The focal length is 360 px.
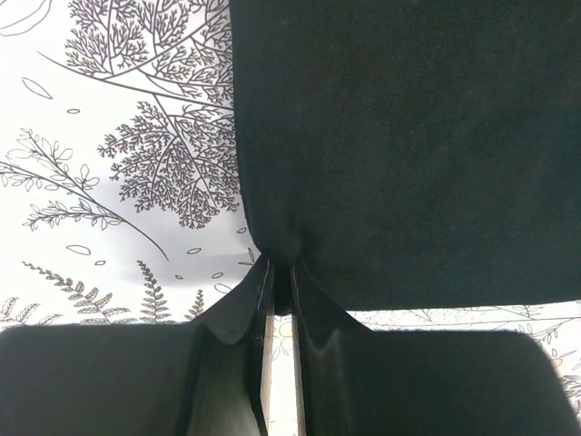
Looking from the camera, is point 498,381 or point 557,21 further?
point 557,21

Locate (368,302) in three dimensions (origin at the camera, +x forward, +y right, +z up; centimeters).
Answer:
(16.0, 3.8, -3.7)

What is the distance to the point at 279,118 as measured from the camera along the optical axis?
0.392ft

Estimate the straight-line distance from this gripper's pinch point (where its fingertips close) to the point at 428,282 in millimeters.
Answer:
66

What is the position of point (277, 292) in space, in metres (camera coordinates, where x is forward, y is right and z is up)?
(0.153, -0.003, -0.030)

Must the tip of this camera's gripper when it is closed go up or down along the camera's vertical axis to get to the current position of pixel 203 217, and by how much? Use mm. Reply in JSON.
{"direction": "up", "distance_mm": 19}

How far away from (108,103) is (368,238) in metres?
0.104

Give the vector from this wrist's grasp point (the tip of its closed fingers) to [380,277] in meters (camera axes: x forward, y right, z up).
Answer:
(0.002, 0.043, -0.006)

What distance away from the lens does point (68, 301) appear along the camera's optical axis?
0.148 metres

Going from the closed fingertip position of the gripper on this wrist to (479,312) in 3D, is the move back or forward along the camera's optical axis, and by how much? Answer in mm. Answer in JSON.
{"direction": "forward", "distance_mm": 35}

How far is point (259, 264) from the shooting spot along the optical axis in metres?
0.131

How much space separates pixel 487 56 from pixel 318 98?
0.055m

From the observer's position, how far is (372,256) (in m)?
0.146

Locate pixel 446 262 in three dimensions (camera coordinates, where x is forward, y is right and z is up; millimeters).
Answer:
(150, 69, -17)

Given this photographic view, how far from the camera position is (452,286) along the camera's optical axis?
0.518ft

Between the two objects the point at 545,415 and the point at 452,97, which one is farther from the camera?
the point at 452,97

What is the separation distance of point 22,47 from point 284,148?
8.3cm

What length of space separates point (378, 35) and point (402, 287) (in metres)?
0.101

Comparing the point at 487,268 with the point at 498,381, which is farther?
the point at 487,268

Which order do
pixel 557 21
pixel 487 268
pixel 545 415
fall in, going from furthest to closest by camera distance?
1. pixel 487 268
2. pixel 557 21
3. pixel 545 415

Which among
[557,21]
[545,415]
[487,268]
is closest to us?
[545,415]

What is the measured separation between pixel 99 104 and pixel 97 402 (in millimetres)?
107

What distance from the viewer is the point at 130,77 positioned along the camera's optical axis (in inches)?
4.32

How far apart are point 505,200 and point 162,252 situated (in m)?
0.136

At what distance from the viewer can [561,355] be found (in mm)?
214

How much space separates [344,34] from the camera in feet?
0.350

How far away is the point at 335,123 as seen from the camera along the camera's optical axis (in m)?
0.121
